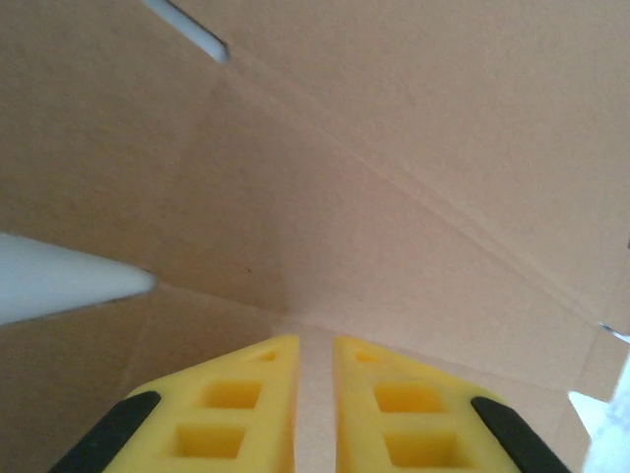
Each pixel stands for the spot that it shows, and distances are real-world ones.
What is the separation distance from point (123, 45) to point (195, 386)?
0.063 metres

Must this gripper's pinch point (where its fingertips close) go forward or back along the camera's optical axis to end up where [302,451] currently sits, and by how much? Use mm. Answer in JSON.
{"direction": "forward", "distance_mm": 19}

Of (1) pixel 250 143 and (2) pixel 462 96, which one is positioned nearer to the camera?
(1) pixel 250 143

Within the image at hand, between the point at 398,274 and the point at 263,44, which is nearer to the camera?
the point at 263,44

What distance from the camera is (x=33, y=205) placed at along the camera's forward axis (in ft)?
0.217

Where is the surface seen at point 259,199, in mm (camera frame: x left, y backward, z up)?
(13, -91, 8)

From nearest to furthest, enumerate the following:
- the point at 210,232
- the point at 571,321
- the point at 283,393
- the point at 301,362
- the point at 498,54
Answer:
the point at 283,393
the point at 210,232
the point at 301,362
the point at 498,54
the point at 571,321

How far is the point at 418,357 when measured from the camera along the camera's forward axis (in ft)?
0.461

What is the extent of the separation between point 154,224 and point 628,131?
25.8 cm

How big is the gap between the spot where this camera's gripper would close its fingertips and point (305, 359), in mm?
15

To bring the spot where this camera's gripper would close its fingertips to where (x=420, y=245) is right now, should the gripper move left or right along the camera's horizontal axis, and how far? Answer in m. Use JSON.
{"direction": "right", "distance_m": 0.035}

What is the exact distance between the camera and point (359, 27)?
9.8cm

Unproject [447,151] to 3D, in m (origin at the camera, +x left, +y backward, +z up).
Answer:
(-0.044, -0.128, 0.028)

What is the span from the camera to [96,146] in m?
0.070

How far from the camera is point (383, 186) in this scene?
0.114 meters

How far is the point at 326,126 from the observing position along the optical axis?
98mm

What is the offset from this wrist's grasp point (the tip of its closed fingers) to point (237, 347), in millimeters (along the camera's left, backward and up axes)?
(20, 0, 2)

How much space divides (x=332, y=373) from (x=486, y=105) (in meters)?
0.105

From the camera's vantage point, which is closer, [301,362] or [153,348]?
[153,348]

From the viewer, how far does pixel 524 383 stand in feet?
0.655

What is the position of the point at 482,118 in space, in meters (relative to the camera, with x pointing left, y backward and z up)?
(-0.060, -0.136, 0.041)

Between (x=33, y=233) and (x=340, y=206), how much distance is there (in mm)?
69

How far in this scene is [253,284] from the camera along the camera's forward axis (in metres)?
0.095

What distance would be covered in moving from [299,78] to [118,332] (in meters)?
0.069

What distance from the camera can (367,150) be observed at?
0.108 metres

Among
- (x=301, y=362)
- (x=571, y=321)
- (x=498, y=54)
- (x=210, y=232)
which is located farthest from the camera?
(x=571, y=321)

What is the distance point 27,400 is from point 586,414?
0.333m
